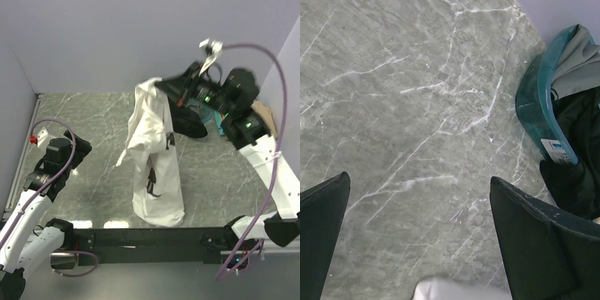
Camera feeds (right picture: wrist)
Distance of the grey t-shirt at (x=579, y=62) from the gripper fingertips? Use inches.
16.6 inches.

